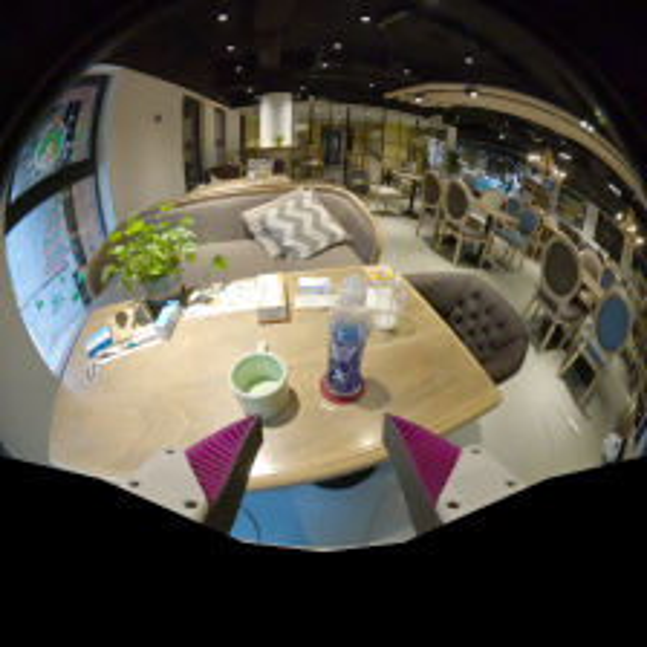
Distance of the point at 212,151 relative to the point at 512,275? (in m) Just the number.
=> 5.38
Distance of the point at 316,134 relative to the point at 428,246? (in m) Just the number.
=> 4.25
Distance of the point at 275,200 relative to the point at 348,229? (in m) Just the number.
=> 0.49
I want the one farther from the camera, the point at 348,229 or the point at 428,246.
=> point at 428,246
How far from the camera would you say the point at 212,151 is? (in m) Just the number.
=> 3.56
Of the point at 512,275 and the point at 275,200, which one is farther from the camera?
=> point at 512,275
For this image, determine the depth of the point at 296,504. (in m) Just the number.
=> 0.85
